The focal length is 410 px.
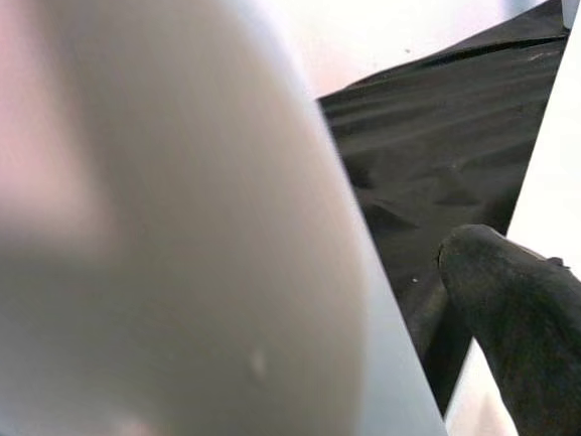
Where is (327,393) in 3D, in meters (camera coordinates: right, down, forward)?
(0.009, 0.042, 0.099)

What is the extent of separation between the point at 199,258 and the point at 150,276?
0.012 m

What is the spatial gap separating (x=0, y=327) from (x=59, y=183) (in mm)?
35

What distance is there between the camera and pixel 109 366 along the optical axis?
0.302 ft

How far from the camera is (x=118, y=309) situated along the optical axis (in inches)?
3.60

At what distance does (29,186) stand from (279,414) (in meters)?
0.078

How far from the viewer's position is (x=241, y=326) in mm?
97

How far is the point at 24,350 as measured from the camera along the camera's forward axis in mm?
96

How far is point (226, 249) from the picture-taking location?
4.18 inches

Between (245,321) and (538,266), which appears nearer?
(538,266)

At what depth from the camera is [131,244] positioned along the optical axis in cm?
9.5

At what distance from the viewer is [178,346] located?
9.2 cm

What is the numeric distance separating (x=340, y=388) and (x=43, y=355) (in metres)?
0.070

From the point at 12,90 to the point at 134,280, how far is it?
0.182 ft

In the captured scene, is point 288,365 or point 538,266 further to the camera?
point 288,365

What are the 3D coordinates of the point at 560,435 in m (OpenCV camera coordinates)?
(0.040, 0.032, 0.059)

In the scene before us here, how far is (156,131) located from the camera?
4.28 inches

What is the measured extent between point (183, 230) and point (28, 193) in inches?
1.40

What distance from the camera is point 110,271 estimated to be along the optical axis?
9.2 cm

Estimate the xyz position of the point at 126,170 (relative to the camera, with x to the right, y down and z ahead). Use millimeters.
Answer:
(-40, -12, 100)
